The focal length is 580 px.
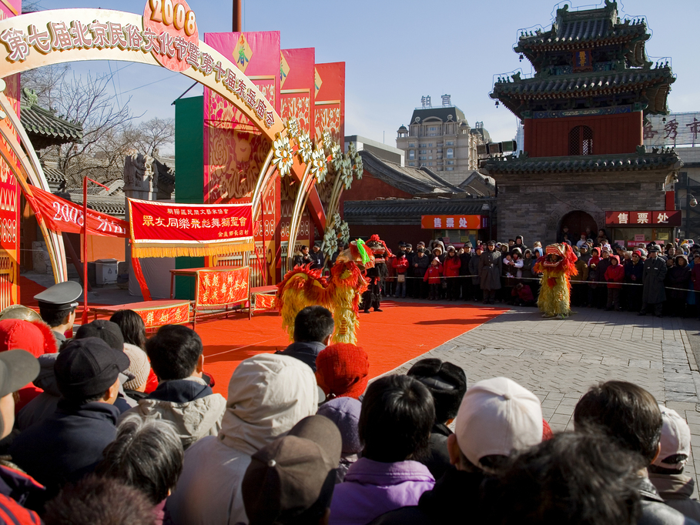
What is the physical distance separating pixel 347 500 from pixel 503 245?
13455mm

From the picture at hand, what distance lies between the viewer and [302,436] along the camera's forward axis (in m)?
1.92

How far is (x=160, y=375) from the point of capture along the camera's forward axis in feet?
9.98

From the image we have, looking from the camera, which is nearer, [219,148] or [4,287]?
[4,287]

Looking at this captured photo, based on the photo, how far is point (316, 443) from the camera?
1873 mm

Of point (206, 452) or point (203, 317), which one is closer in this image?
point (206, 452)

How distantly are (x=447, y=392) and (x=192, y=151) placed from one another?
10363 millimetres

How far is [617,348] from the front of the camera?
8356 millimetres

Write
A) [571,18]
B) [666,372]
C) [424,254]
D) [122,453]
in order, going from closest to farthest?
[122,453] < [666,372] < [424,254] < [571,18]

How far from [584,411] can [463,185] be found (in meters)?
33.2

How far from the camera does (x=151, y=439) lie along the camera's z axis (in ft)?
6.35

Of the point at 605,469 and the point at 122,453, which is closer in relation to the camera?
the point at 605,469

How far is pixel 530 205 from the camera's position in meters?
20.6

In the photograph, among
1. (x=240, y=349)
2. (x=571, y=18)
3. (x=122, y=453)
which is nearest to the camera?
(x=122, y=453)

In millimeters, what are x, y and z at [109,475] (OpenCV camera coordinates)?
(-760, 673, 1831)

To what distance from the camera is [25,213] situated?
15427 mm

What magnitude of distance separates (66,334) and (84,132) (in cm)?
2019

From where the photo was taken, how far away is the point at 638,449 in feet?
6.88

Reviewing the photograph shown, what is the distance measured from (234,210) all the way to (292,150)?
2.65 m

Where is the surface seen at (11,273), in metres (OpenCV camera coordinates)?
(-4.44, 0.15, 7.57)

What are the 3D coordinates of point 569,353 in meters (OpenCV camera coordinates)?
(2.97, 1.24, 7.99)

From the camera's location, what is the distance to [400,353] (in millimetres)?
8167

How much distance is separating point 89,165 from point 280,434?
1054 inches
